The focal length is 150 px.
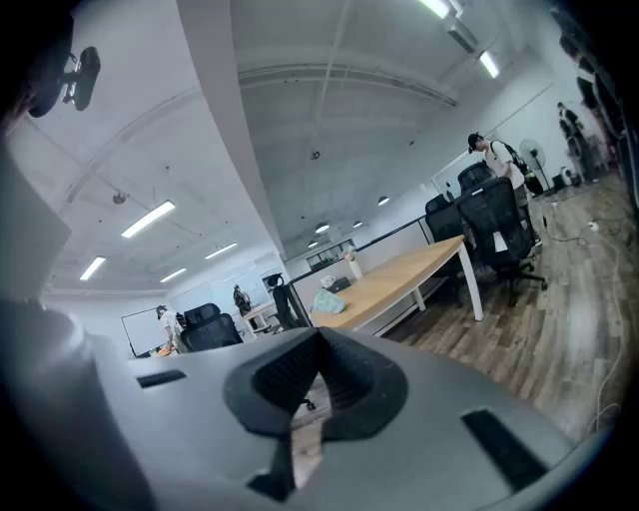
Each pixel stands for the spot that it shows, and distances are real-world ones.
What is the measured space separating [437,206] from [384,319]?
1482mm

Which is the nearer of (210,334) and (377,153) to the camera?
(210,334)

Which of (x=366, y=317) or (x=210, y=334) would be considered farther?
(x=210, y=334)

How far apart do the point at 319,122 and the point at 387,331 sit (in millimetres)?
3573

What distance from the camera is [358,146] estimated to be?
3233 millimetres

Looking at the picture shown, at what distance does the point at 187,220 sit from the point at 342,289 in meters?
3.953

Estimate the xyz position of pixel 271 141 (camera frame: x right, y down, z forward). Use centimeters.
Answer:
(-89.1, -211.0, 233.5)

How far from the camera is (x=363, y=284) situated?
1.067m

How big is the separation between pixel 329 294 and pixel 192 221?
4060 mm

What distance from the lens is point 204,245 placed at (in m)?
4.134

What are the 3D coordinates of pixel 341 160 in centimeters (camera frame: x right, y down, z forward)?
(60.2, -248.5, 354.8)

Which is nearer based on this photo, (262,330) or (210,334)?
(210,334)

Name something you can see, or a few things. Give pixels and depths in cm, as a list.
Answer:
- pouch (328, 300): 76.3 cm

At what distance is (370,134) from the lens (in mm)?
2947

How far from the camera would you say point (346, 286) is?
1.245m

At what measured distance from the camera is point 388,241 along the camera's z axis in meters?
1.596

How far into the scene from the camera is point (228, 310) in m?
4.483

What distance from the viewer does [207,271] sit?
15.448 ft
